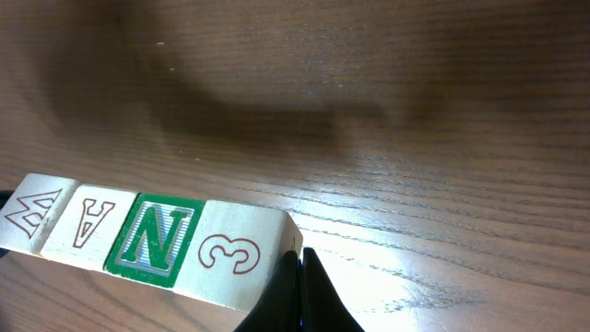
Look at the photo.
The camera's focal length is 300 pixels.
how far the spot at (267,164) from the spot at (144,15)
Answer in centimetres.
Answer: I'd say 12.3 centimetres.
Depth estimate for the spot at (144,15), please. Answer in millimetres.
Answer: 186 millimetres, roughly.
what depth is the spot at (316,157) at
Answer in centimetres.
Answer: 16.2 centimetres or so.
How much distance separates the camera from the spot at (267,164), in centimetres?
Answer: 17.3 centimetres.
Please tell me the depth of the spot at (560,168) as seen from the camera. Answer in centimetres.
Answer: 12.6 centimetres from the camera.
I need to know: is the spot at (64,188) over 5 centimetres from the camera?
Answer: yes
